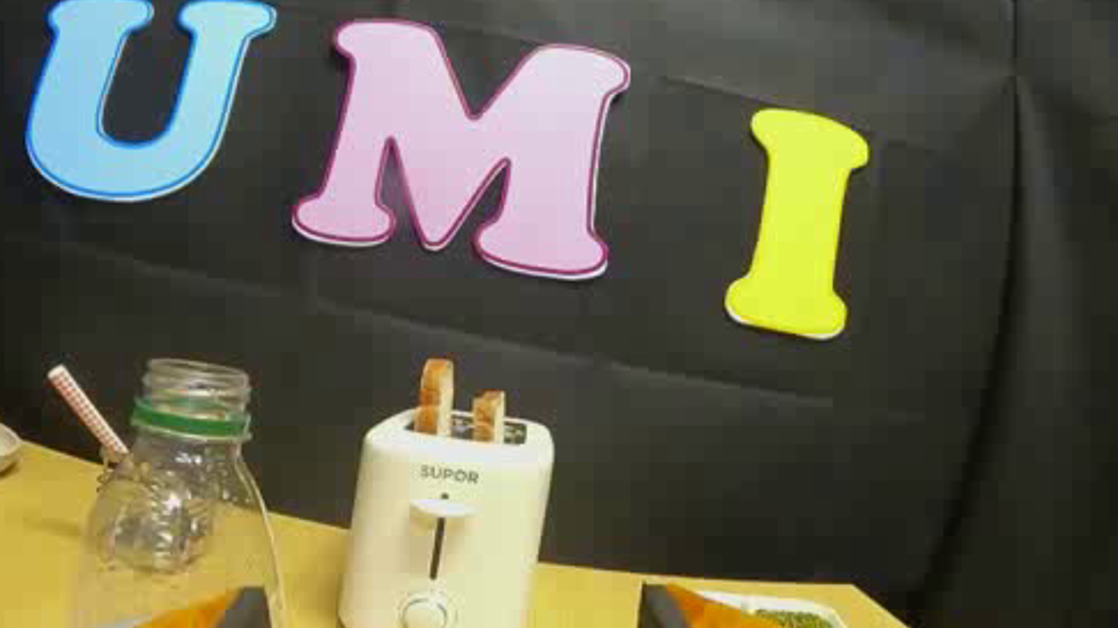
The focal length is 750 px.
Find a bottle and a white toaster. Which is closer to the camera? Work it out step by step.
Bottle: at (175, 516), depth ~ 19.5 cm
White toaster: at (452, 493), depth ~ 44.1 cm
Depths: 19.5 < 44.1
Closer: bottle
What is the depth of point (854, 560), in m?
0.763
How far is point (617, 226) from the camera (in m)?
0.823
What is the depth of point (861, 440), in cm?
77.8
